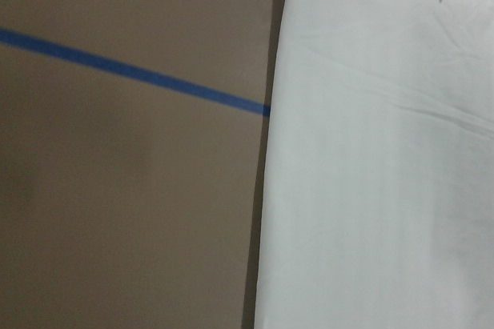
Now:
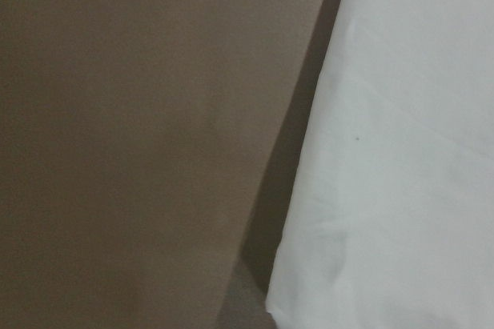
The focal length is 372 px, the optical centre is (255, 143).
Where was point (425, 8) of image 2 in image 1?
[318, 262]
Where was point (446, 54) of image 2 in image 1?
[338, 287]
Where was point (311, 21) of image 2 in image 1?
[241, 308]
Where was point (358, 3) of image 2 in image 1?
[270, 284]
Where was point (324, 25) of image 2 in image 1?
[250, 307]
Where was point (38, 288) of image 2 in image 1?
out of view
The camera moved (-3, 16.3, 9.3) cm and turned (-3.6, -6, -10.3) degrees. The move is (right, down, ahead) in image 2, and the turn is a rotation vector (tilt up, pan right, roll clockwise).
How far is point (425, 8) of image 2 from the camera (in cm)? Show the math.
Same point in image 1: (318, 262)
Lens distortion: small
Without the rotation = (318, 262) rotated by (3.6, 6, 10.3) degrees = (337, 252)
Parallax in y = 252 − 8 = 244 px
Pixels from centre = 252 − 143 = 109 px
Depth = (focal length × move down − pixels from centre × move ahead) / parallax = (372 × 16.3 − 109 × 9.3) / 244 = (6063.6 − 1013.7) / 244 = 5049.9 / 244 = 20.7 cm
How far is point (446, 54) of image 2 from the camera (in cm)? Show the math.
Same point in image 1: (338, 287)
Lens distortion: small
Without the rotation = (338, 287) rotated by (3.6, 6, 10.3) degrees = (352, 280)
Parallax in y = 280 − 54 = 226 px
Pixels from centre = 280 − 143 = 137 px
Depth = (focal length × move down − pixels from centre × move ahead) / parallax = (372 × 16.3 − 137 × 9.3) / 226 = (6063.6 − 1274.1) / 226 = 4789.5 / 226 = 21.2 cm
